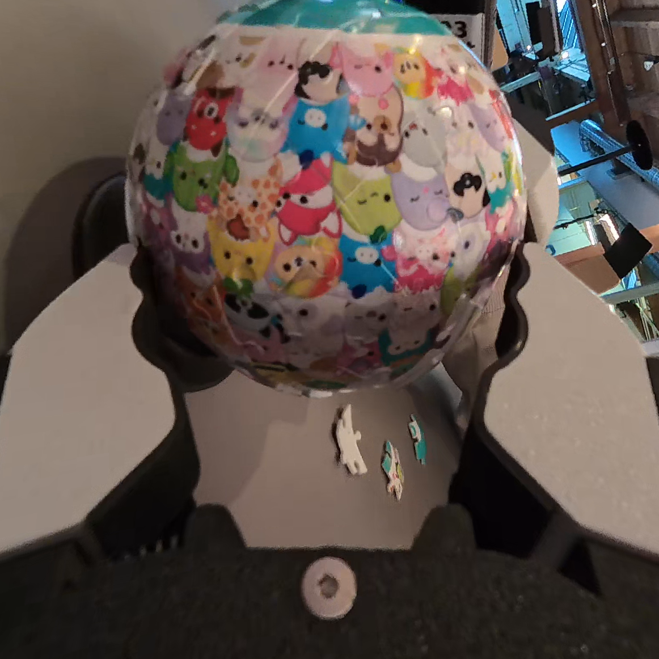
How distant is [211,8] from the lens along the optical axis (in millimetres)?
274

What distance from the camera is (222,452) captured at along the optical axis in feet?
0.609

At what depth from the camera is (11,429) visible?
7.4cm

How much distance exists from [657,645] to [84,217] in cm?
16.8

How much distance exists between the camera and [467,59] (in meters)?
0.106

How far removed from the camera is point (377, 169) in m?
0.095

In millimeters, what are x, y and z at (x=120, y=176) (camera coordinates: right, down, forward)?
(-80, -60, 168)

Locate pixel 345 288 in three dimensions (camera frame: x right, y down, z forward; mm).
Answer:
(4, -10, 103)

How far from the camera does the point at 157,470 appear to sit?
70mm

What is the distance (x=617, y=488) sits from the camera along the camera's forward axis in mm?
66

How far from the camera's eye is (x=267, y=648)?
0.049 m

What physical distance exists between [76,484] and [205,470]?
112 millimetres

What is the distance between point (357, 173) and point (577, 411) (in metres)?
0.061

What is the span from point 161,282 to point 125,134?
9.5 cm

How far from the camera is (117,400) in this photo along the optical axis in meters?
0.078

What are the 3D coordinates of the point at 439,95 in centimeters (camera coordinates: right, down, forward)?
(2.5, -5.4, 9.8)
